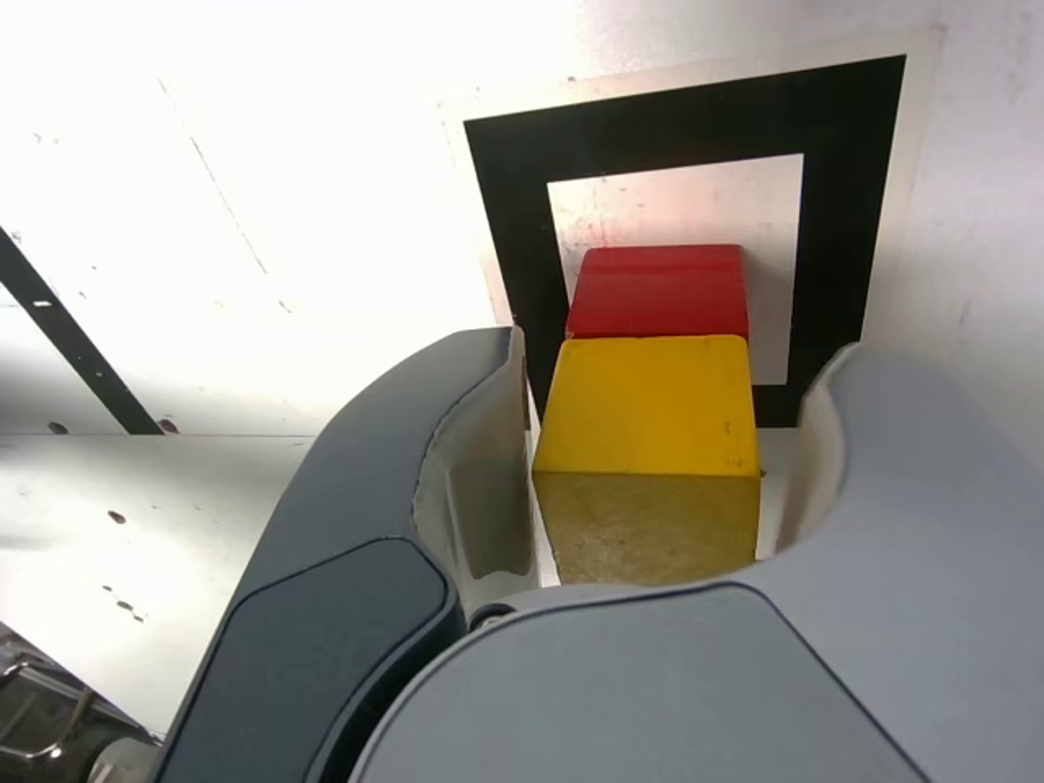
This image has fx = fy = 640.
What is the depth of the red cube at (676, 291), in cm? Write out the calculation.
Actual size ≈ 4.0 cm
Opposite edges: (575, 291), (744, 291)
Size in the image = 744 - 575 = 169 px
Distance = focal length × actual size / size in the image = 640 × 4.0 / 169 = 15.1 cm
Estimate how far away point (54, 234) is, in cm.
21.0
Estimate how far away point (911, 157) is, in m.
0.142
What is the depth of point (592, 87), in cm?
14.6
